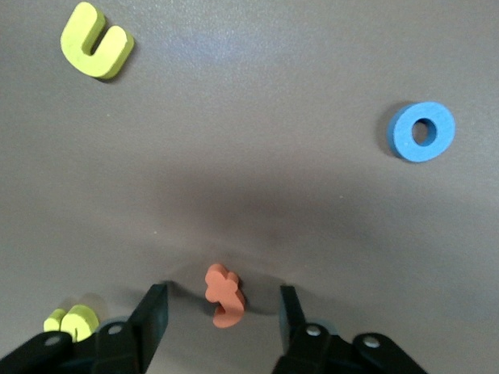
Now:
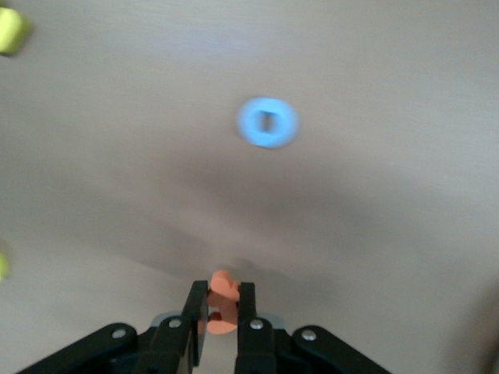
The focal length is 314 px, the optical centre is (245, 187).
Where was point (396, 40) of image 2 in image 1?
out of view
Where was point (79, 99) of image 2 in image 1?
[187, 124]
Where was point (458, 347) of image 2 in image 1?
out of view
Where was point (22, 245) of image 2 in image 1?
[116, 299]
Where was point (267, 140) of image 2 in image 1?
[418, 153]
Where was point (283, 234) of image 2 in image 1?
[429, 266]
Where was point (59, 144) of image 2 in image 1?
[162, 178]
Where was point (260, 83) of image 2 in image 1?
[404, 86]
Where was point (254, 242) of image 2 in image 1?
[394, 278]
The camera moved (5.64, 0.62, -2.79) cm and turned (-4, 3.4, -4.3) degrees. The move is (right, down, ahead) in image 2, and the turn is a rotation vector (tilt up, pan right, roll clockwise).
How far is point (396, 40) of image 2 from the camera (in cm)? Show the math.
Match in image 1: out of view, so can't triangulate
Depth ≈ 15.7 cm
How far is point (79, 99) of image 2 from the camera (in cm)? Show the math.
Match in image 1: (187, 124)
Lens distortion: small
Without the rotation = (187, 124) rotated by (4, -3.4, 4.3) degrees = (172, 95)
Parallax in x = 172 - 79 = 93 px
Pixels from centre = 172 - 245 = -73 px
Depth = (focal length × move right - pixels from centre × move ahead) / parallax = (314 × 5.64 - (-73) × (-2.79)) / 93 = (1770.96 - 203.67) / 93 = 1567.29 / 93 = 16.9 cm
